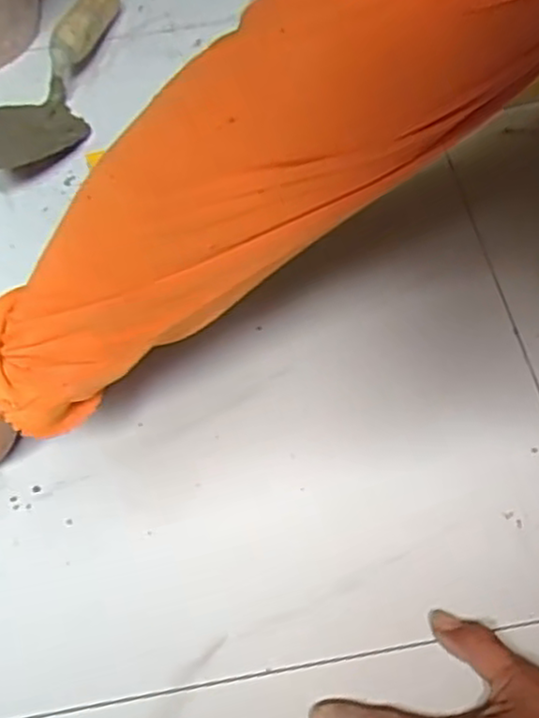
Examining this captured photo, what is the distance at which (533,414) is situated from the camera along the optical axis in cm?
45.5

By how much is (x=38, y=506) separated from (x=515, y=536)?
298 mm

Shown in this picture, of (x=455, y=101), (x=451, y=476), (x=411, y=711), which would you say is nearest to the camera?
(x=455, y=101)

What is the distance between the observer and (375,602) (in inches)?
15.84

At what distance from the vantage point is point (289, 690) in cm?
38.2

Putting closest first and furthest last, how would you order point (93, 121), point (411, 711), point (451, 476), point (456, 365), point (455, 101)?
point (455, 101), point (411, 711), point (451, 476), point (456, 365), point (93, 121)

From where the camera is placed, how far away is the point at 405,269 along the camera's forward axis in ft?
1.713

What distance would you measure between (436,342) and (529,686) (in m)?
0.233

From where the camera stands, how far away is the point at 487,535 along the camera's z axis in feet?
1.365

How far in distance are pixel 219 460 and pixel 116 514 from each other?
73mm

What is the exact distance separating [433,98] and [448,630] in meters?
0.281

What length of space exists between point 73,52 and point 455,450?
1.618 feet

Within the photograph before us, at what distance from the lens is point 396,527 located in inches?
16.76

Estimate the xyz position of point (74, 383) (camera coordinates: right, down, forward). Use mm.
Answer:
(-98, 13, 359)

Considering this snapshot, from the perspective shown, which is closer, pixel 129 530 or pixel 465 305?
pixel 129 530

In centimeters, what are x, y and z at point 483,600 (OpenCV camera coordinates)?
(12.4, 14.0, 39.7)

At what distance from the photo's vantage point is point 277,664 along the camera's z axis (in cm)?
38.9

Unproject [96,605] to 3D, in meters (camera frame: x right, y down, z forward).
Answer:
(-0.102, 0.146, 0.417)

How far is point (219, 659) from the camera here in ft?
1.288

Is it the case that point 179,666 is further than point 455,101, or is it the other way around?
point 179,666

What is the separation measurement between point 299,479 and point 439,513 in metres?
0.090

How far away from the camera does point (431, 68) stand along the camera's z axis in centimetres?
21.7
